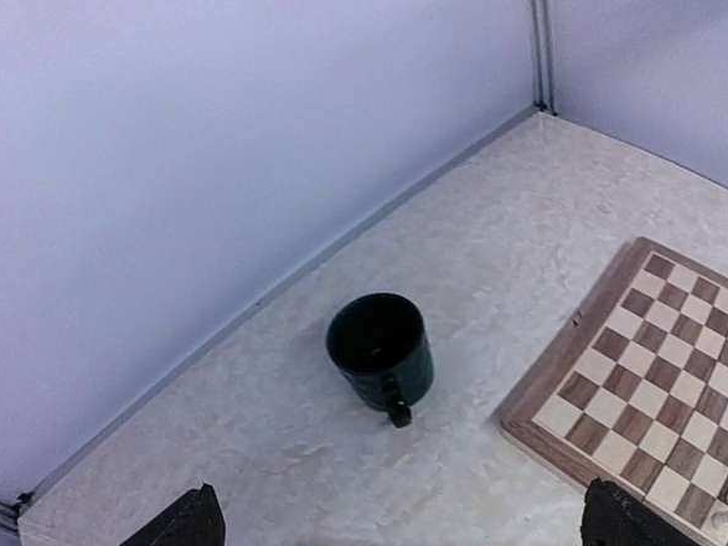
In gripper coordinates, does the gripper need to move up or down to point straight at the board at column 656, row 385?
down
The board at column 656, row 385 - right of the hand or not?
Yep.
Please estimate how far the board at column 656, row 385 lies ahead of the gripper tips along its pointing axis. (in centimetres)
21.3
